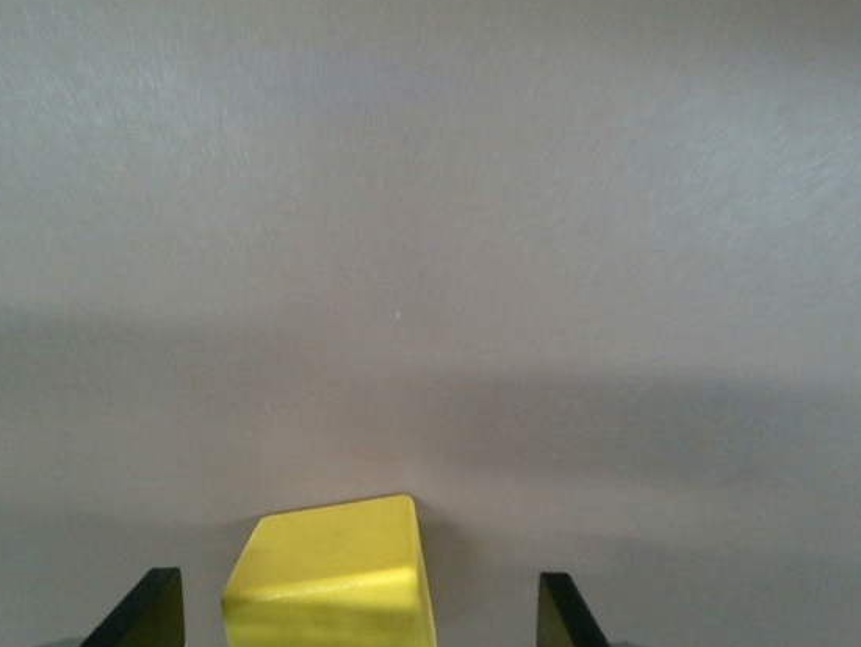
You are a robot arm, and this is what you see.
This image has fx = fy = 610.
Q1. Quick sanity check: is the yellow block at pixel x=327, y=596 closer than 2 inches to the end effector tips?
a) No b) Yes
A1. b

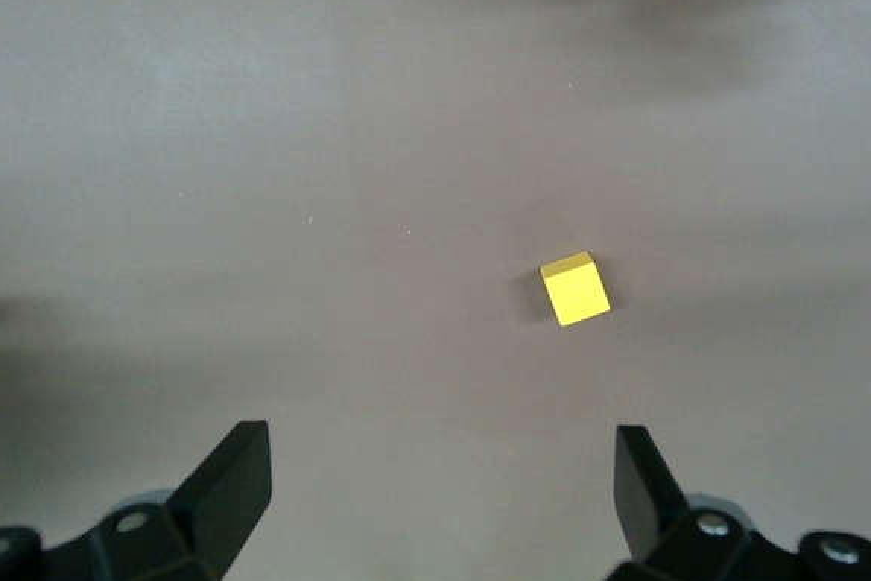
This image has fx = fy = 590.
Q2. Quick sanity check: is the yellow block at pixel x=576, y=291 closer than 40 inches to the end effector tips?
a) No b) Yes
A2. b

